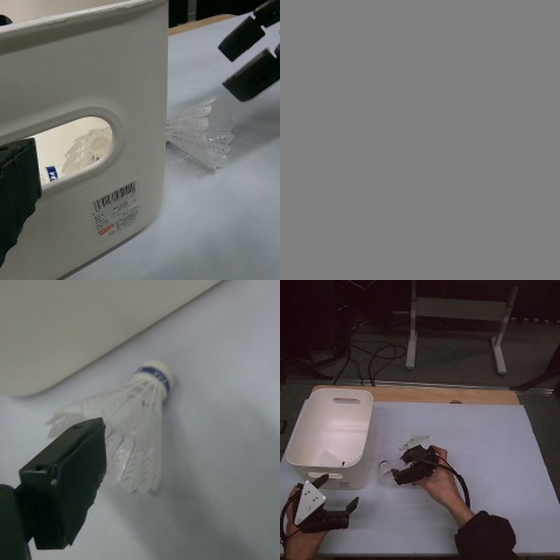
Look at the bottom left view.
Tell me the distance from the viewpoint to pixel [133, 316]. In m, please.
Maybe 0.176 m.
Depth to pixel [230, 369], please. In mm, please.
I'd say 182 mm.
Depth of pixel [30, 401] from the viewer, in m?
Around 0.191 m.
